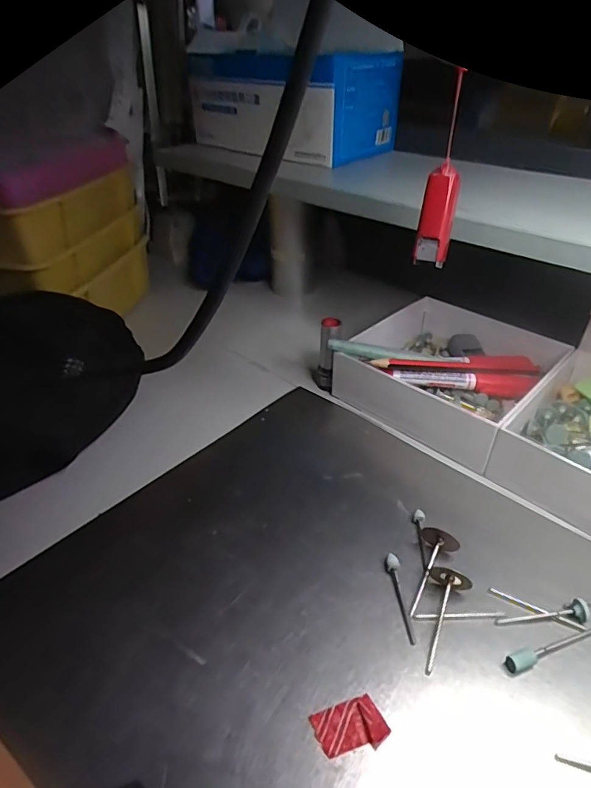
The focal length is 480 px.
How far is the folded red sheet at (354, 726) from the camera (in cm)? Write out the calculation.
Edge pixels: (318, 742), (382, 715)
Actual size ≈ 2.8 cm
Size in the image = √((382 - 318)² + (742 - 715)²) = 69 px
Distance = focal length × actual size / size in the image = 480 × 2.8 / 69 = 19.5 cm
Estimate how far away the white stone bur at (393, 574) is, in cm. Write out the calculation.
Edge pixels: (388, 553), (411, 645)
Actual size ≈ 4.8 cm
Size in the image = √((411 - 388)² + (645 - 553)²) = 95 px
Distance = focal length × actual size / size in the image = 480 × 4.8 / 95 = 24.3 cm
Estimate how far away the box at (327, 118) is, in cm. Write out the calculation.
Edge pixels: (192, 109), (398, 110)
Actual size ≈ 19.9 cm
Size in the image = √((398 - 192)² + (110 - 109)²) = 206 px
Distance = focal length × actual size / size in the image = 480 × 19.9 / 206 = 46.4 cm
